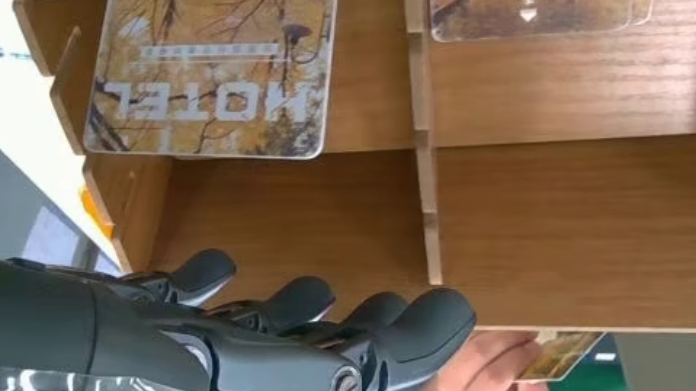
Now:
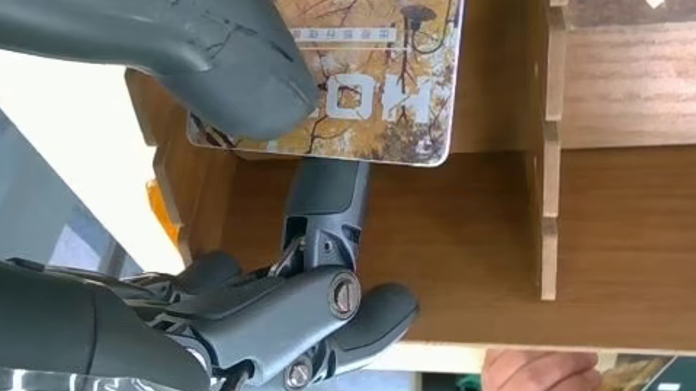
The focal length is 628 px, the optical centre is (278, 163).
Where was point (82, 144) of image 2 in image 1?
[39, 139]
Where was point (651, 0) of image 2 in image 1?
[525, 14]
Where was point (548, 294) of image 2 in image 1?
[435, 279]
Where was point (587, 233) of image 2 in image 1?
[473, 223]
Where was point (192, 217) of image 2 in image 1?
[123, 216]
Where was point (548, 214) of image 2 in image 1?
[427, 207]
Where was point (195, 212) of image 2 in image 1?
[127, 212]
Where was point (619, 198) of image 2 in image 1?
[506, 191]
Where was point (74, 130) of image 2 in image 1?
[31, 126]
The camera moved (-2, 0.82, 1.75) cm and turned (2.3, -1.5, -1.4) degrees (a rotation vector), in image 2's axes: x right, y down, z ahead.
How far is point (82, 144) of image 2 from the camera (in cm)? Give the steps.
Same point in image 1: (39, 139)
Lens distortion: small
Corrected for the turn = (39, 139) rotated by (-2.3, 1.5, 1.4) degrees = (58, 159)
Disparity in x = 58 - 82 = -24 px
Pixels from centre = 58 - 278 = -220 px
Depth = (focal length * move right - pixels from centre * move ahead) / disparity = (628 * (-2) - (-220) * 1.75) / (-24) = (-1256 - (-385)) / (-24) = -871 / (-24) = 36.3 cm
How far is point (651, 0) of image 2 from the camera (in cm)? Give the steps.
Same point in image 1: (525, 14)
Lens distortion: small
Corrected for the turn = (525, 14) rotated by (-2.3, 1.5, 1.4) degrees = (545, 45)
Disparity in x = 545 - 651 = -106 px
Pixels from centre = 545 - 278 = 267 px
Depth = (focal length * move right - pixels from centre * move ahead) / disparity = (628 * (-2) - 267 * 1.75) / (-106) = (-1256 - 467.25) / (-106) = -1723.25 / (-106) = 16.3 cm
